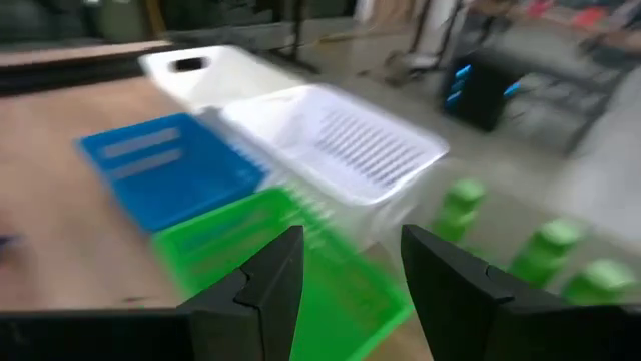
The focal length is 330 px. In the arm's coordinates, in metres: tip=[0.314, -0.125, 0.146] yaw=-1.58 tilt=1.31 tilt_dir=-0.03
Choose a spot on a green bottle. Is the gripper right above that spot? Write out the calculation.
Green bottle: pixel (539, 261)
Where the gripper would land: below the image
Gap right in the image ~ 0.150 m
Gap up in the image ~ 0.078 m
Image right, in the arm's axes = (cos(yaw), sin(yaw)) = (cos(-1.58), sin(-1.58)) = (-0.009, -1.000)
Image up, in the arm's axes = (-sin(yaw), cos(yaw)) = (1.000, -0.009)
Move = gap right * image right + gap up * image up = 0.150 * (-0.009, -1.000) + 0.078 * (1.000, -0.009) = (0.077, -0.151) m
Goal = tip + move = (0.314, -0.125) + (0.077, -0.151) = (0.391, -0.276) m
Distance to move = sqrt(0.077**2 + (-0.151)**2) = 0.169 m
Lined up (within 0.02 m)? 0.169 >= 0.02, so no
